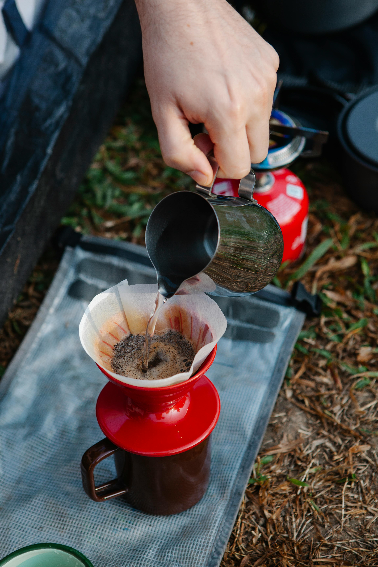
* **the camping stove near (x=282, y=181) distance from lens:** 86.6 cm
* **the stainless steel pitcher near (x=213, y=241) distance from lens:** 55.3 cm
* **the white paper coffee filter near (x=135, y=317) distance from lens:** 61.9 cm
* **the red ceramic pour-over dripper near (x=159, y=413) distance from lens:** 59.1 cm
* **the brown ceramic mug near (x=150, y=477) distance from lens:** 60.3 cm
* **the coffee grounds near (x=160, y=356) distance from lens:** 60.9 cm
